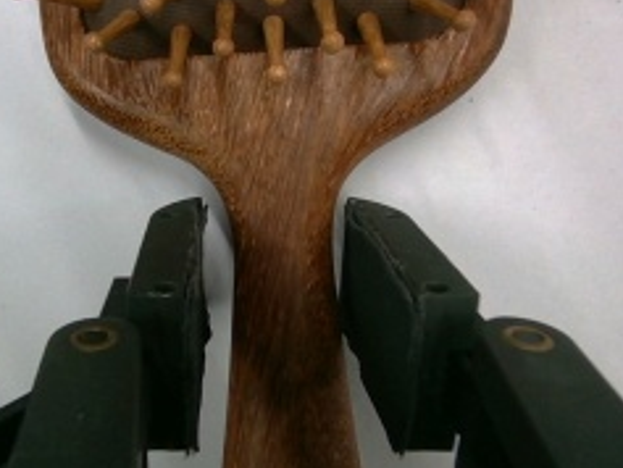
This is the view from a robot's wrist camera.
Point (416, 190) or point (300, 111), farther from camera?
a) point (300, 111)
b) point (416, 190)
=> b
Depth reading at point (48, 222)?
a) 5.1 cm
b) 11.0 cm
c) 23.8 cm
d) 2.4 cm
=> b
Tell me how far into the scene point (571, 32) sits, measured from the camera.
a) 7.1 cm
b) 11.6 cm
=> b
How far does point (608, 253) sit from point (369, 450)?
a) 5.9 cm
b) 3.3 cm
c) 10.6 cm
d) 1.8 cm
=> a
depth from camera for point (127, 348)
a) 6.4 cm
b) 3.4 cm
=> a
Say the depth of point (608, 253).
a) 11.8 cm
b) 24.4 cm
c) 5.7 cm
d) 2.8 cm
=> a
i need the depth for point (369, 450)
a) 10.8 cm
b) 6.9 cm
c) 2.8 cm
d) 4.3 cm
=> a
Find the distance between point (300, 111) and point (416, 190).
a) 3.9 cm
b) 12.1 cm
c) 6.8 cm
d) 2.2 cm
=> a
